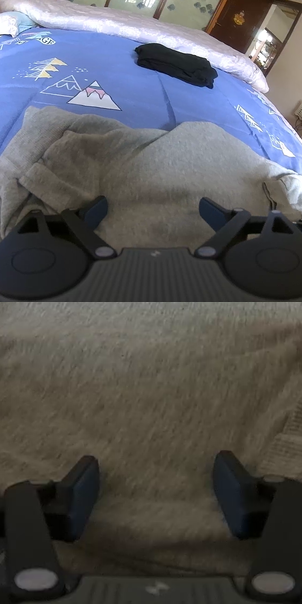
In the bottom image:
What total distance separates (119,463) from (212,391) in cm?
4.9

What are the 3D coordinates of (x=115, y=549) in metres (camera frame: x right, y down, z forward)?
(-0.012, 0.033, 0.132)

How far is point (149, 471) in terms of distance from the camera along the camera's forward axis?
0.159m

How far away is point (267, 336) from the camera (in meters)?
0.173

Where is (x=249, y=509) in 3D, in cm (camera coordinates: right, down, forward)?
(2.4, 1.5, 9.8)

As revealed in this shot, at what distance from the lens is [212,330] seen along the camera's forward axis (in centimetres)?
18.4

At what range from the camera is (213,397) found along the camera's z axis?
16.7cm

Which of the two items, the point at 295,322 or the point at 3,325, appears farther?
the point at 3,325

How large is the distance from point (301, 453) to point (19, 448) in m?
0.109

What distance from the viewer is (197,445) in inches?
6.26

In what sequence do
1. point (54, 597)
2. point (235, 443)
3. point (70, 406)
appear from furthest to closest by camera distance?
point (70, 406)
point (235, 443)
point (54, 597)

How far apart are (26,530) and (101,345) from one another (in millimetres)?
137

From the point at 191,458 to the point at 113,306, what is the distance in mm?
105

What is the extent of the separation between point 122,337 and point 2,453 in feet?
0.278

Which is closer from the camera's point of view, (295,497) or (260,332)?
(295,497)

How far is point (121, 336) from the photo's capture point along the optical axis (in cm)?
19.5

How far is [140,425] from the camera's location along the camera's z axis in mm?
169

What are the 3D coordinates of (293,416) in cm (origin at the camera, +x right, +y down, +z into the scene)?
(5.1, -1.2, 13.7)

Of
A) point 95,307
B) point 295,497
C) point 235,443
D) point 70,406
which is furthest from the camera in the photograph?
point 95,307

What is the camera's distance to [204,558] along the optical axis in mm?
121

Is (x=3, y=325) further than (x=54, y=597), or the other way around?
(x=3, y=325)

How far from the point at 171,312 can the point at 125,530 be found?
0.119 m

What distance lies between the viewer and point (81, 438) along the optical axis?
0.551 feet
